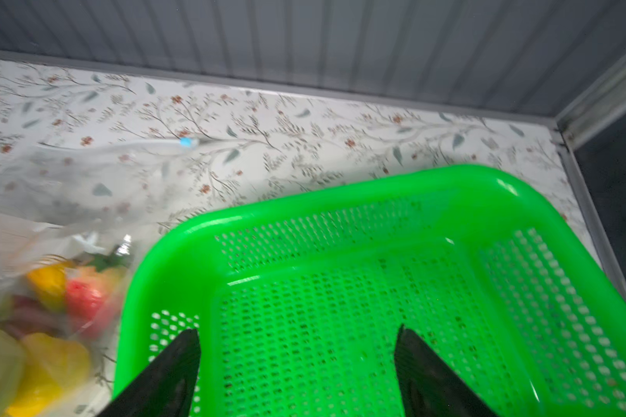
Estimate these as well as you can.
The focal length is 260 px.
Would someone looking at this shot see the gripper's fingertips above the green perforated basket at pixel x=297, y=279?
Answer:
no
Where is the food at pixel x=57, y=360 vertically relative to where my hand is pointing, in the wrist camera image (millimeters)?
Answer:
down: 142
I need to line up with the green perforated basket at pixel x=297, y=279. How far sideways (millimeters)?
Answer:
right: 2
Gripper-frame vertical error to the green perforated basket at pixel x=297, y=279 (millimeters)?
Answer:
down: 130
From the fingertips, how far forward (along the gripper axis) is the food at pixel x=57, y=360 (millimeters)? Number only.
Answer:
87
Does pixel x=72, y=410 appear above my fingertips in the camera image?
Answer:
no
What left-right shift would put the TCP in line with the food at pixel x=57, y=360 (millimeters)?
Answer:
left: 213
